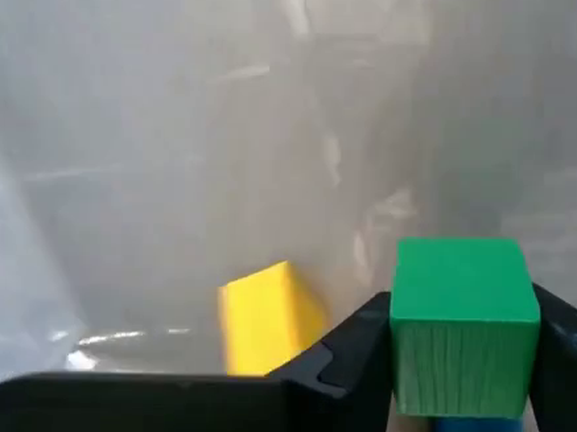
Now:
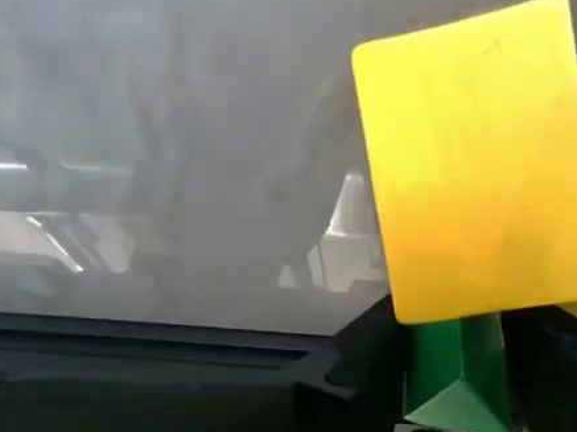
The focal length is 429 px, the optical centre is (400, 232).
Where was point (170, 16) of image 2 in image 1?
[171, 275]
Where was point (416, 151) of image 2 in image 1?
[248, 320]
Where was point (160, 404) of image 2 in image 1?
on the gripper
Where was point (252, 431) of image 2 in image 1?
on the gripper
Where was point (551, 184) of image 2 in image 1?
[292, 329]
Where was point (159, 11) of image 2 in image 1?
[168, 274]
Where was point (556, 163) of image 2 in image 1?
[293, 321]
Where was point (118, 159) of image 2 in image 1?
[158, 329]
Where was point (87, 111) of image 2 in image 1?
[146, 310]
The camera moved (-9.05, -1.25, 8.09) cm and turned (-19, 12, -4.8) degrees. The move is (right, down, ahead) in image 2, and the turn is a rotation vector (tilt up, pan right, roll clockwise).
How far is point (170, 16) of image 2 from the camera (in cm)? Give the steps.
Match in image 1: (171, 275)
Lens distortion: small
With the camera's turn undone = (171, 275) rotated by (19, -12, 4.8) degrees = (31, 98)
Parallax in x = 31 - 170 = -139 px
Pixels from centre = 31 - 400 = -369 px
Depth = (focal length * move right - pixels from centre * move ahead) / parallax = (429 * (-9.05) - (-369) * 8.09) / (-139) = (-3882.45 - (-2985.21)) / (-139) = -897.24 / (-139) = 6.5 cm
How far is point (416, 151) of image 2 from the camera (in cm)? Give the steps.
Match in image 1: (248, 320)
Lens distortion: small
With the camera's turn undone = (248, 320) rotated by (19, -12, 4.8) degrees = (137, 159)
Parallax in x = 137 - 416 = -279 px
Pixels from centre = 137 - 400 = -263 px
Depth = (focal length * move right - pixels from centre * move ahead) / parallax = (429 * (-9.05) - (-263) * 8.09) / (-279) = (-3882.45 - (-2127.67)) / (-279) = -1754.78 / (-279) = 6.3 cm
